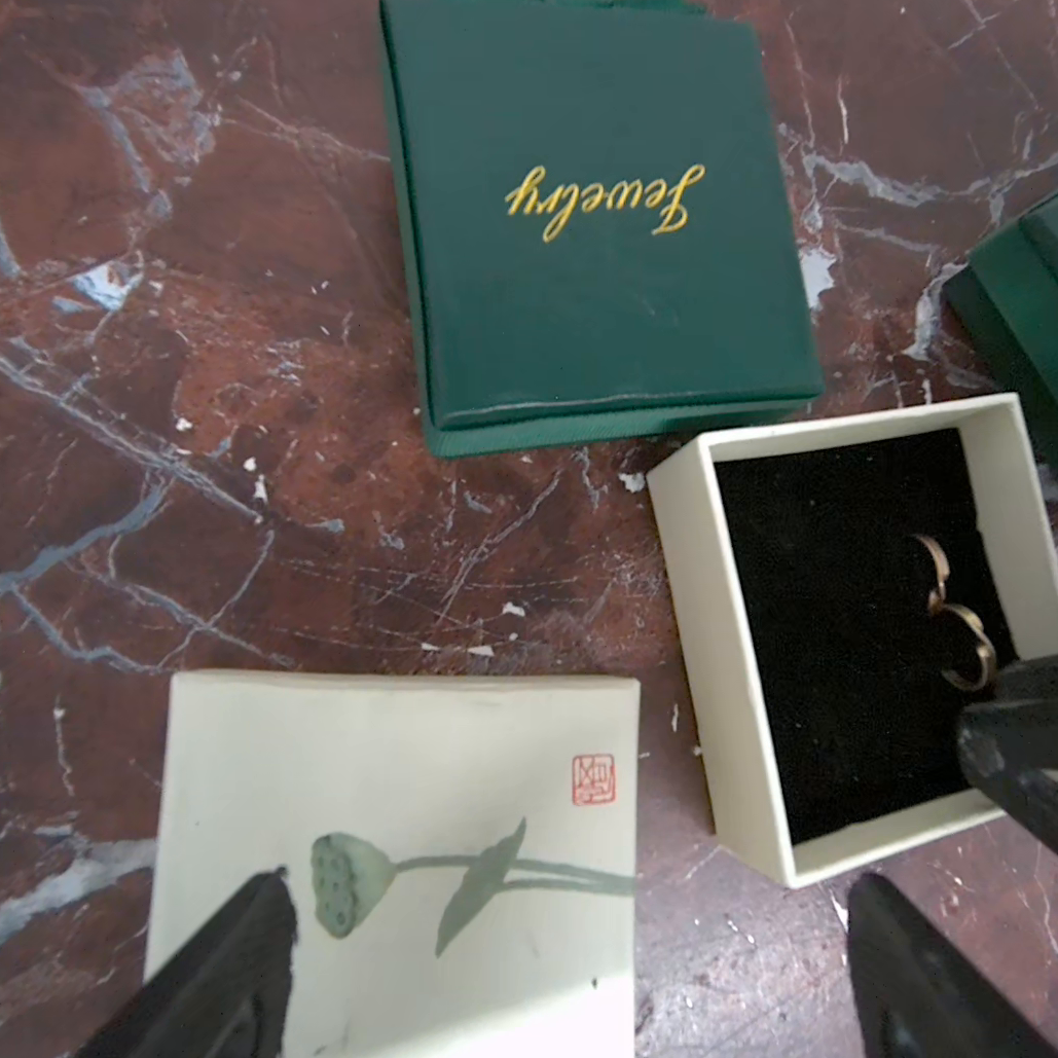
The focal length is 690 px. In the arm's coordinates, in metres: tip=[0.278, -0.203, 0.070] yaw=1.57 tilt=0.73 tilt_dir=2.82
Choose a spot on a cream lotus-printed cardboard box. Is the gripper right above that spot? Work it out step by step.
Cream lotus-printed cardboard box: pixel (440, 801)
Spot straight below the gripper: (522, 852)
Error right in the picture ≈ -0.015 m
Error up in the picture ≈ 0.009 m
Picture right, in the arm's axes = (cos(yaw), sin(yaw)) = (cos(1.57), sin(1.57)) = (0.001, 1.000)
Picture up, in the arm's axes = (-sin(yaw), cos(yaw)) = (-1.000, 0.001)
Move = error right * picture right + error up * picture up = -0.015 * (0.001, 1.000) + 0.009 * (-1.000, 0.001) = (-0.009, -0.015) m
New position = tip + move = (0.278, -0.203) + (-0.009, -0.015) = (0.269, -0.218) m
Distance to move = sqrt((-0.009)^2 + (-0.015)^2) = 0.017 m
Lined up (within 0.02 m)? 0.017 < 0.02, so yes
